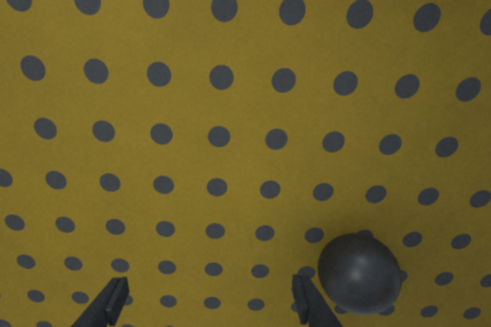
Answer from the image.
What's the depth to the spot at pixel column 229, row 193?
1. 137 millimetres 2. 518 millimetres 3. 266 millimetres
3
The spot at pixel column 435, row 153 and the ball near column 359, row 273, which one is more close to the robot fingers?
1. the ball near column 359, row 273 2. the spot at pixel column 435, row 153
1
How far sideways must you move the gripper to be aligned with the spot at pixel column 253, row 178?
1. right by 28 millimetres 2. left by 28 millimetres
1
Sighting down the gripper, is the spot at pixel column 229, row 193 within 18 millimetres of that line?
1. No 2. Yes
1
remaining end effector advance to the spot at pixel column 253, row 178?
1. 147 millimetres 2. 356 millimetres 3. 228 millimetres
1
